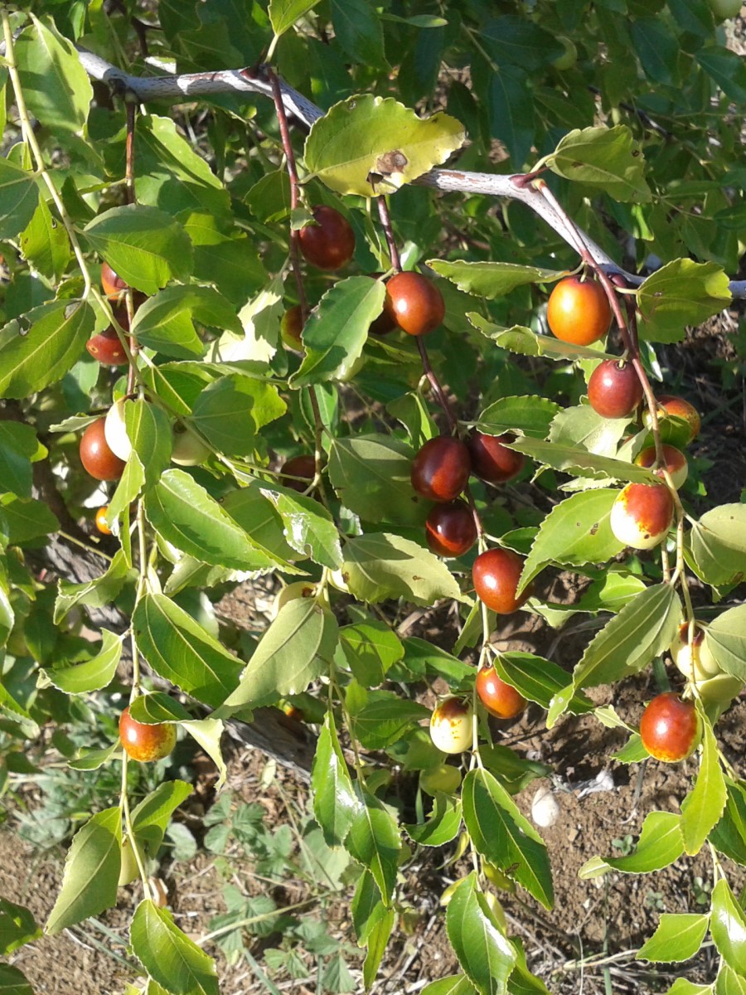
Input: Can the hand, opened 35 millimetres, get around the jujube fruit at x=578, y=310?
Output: yep
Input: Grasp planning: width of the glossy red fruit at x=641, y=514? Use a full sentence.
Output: To grasp the glossy red fruit at x=641, y=514, the gripper must open about 21 millimetres.
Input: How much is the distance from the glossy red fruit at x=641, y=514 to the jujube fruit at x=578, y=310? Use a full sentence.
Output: The distance from the glossy red fruit at x=641, y=514 to the jujube fruit at x=578, y=310 is 70 millimetres.
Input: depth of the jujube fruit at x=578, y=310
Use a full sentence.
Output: The picture puts the jujube fruit at x=578, y=310 at a depth of 416 millimetres.
